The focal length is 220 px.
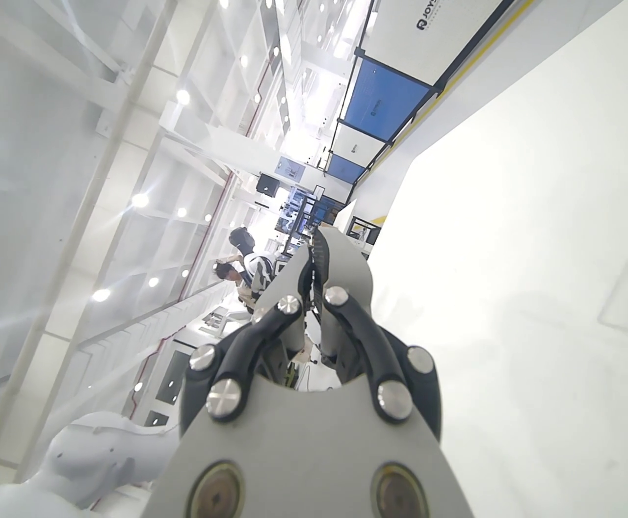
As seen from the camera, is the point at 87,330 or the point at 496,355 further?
the point at 87,330

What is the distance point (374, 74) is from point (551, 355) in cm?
351.5

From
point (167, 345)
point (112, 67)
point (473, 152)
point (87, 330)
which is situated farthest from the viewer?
point (167, 345)

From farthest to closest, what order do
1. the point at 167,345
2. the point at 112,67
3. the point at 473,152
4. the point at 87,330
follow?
1. the point at 167,345
2. the point at 87,330
3. the point at 112,67
4. the point at 473,152

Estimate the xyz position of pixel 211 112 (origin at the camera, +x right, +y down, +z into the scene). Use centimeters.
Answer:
(-207.2, -226.9, 380.5)

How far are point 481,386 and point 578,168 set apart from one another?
0.23 meters

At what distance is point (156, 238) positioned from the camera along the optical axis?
3.73 metres

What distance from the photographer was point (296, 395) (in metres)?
0.06

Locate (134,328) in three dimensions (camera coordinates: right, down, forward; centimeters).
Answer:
(-327.0, 143.3, 364.0)

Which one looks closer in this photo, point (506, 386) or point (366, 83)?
point (506, 386)

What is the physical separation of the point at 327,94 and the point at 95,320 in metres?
6.16

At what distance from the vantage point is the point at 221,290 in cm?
545.2

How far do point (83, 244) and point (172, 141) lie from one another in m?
1.81

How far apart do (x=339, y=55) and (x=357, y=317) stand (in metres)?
6.33

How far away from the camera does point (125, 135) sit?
2.70 meters

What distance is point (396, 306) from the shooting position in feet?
1.43

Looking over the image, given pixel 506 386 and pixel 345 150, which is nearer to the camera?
pixel 506 386

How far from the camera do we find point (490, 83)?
5.581 ft

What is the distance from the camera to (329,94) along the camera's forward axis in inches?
205.39

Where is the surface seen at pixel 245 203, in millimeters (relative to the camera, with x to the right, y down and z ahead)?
(-2126, -981, 5457)

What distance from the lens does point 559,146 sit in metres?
0.23

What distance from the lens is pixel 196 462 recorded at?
0.05 metres

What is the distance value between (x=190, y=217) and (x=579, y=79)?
5.22 metres
